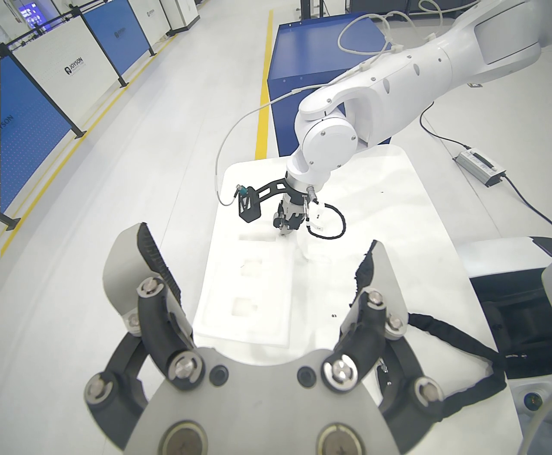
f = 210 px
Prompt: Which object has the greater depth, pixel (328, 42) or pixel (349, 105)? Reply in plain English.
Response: The farther one is pixel (328, 42).

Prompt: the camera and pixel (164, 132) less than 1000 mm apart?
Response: Nope

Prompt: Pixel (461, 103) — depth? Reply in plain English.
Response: Roughly 1572 mm from the viewpoint.

